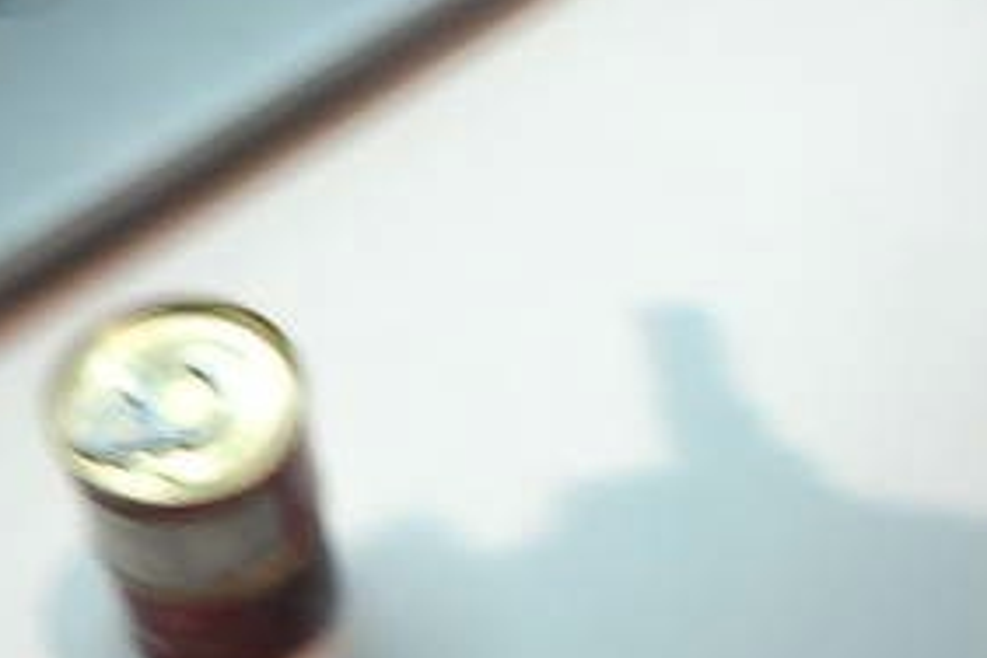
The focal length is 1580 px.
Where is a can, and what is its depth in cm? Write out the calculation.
Position in the image: (180, 404)
Opposite edges: (136, 313), (282, 654)
Apparent size = √((282 - 136)² + (654 - 313)²) = 371 px
True size ≈ 8.5 cm
Depth = focal length · true size / apparent size = 1580 · 8.5 / 371 = 36.2 cm
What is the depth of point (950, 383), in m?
0.408
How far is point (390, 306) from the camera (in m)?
0.443
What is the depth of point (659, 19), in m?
0.523
